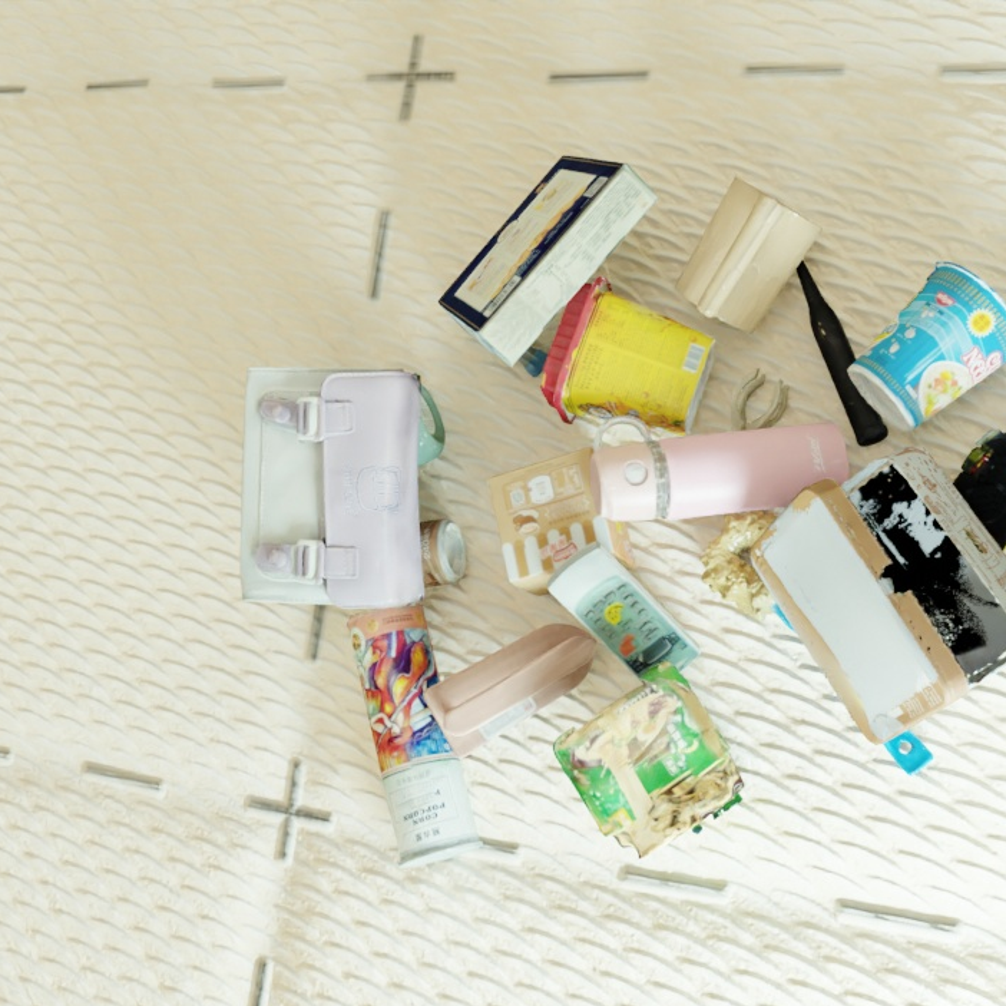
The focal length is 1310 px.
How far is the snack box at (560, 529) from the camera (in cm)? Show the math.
Edges: (503, 563), (625, 525)
Actual size across the line of sight ≈ 10.8 cm
Apparent size = √((625 - 503)² + (563 - 525)²) = 128 px
Distance = focal length × actual size / apparent size = 1310 × 10.8 / 128 = 110.5 cm
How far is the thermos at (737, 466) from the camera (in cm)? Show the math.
Edges: (593, 487), (848, 460)
Actual size across the line of sight ≈ 20.4 cm
Apparent size = √((848 - 593)² + (487 - 460)²) = 256 px
Distance = focal length × actual size / apparent size = 1310 × 20.4 / 256 = 104.4 cm
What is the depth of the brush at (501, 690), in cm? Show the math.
Edges: (439, 727), (593, 637)
Actual size across the line of sight ≈ 14.7 cm
Apparent size = √((593 - 439)² + (727 - 637)²) = 178 px
Distance = focal length × actual size / apparent size = 1310 × 14.7 / 178 = 108.2 cm
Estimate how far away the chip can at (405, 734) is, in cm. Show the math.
Edges: (382, 609), (440, 858)
Actual size across the line of sight ≈ 21.7 cm
Apparent size = √((440 - 382)² + (858 - 609)²) = 256 px
Distance = focal length × actual size / apparent size = 1310 × 21.7 / 256 = 111.0 cm
